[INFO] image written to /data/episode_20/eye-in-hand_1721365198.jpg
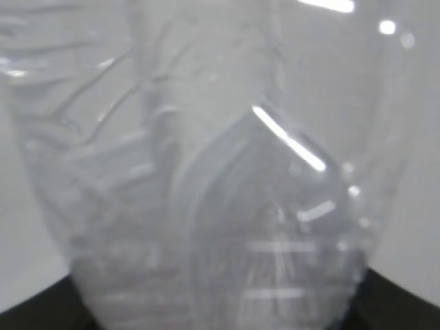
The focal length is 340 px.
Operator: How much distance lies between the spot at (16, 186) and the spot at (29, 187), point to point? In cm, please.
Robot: 1.0 cm
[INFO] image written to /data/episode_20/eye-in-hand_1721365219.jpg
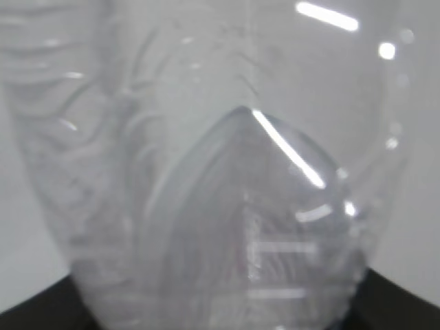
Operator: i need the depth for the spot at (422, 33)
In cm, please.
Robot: 34.5 cm
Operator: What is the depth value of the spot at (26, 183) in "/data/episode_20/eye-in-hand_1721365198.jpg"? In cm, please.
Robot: 27.1 cm
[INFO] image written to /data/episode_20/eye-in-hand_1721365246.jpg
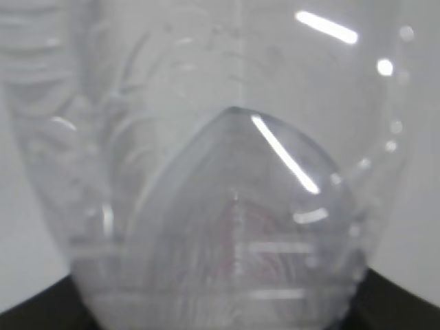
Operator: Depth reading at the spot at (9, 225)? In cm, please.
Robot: 27.1 cm
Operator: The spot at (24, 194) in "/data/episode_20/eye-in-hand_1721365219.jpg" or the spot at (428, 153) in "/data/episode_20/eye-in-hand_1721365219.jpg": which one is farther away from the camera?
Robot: the spot at (428, 153) in "/data/episode_20/eye-in-hand_1721365219.jpg"
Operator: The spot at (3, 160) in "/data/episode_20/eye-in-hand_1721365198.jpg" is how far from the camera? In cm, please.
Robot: 25.2 cm
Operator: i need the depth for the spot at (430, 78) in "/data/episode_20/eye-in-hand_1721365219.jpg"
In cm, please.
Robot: 33.3 cm
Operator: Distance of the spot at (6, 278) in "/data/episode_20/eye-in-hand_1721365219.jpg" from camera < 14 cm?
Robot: no
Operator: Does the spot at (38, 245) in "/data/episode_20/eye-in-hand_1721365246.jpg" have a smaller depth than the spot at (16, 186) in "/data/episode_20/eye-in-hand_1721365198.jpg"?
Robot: no
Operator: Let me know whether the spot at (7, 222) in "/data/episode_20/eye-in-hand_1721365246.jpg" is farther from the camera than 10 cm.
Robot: yes
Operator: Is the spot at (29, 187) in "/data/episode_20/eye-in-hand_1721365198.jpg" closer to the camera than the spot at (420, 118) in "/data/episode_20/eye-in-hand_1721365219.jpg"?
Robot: yes
